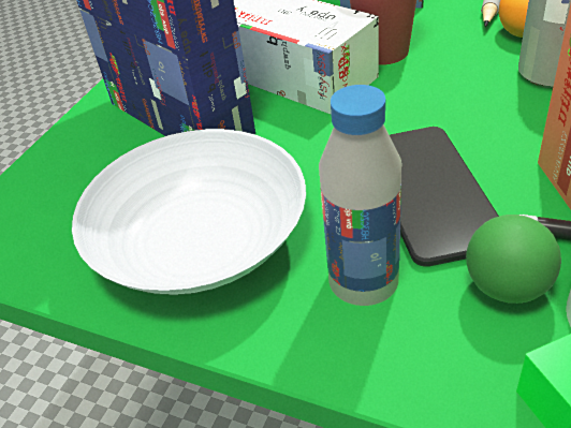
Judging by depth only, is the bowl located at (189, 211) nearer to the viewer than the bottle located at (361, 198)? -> No
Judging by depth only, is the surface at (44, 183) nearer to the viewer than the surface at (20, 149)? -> Yes
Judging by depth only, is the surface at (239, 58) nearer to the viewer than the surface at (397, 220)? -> No
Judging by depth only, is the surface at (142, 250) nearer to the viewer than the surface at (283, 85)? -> Yes
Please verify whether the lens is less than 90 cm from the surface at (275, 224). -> Yes
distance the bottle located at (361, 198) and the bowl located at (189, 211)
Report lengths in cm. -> 19.2
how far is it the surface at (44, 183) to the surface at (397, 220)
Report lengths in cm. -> 33.7
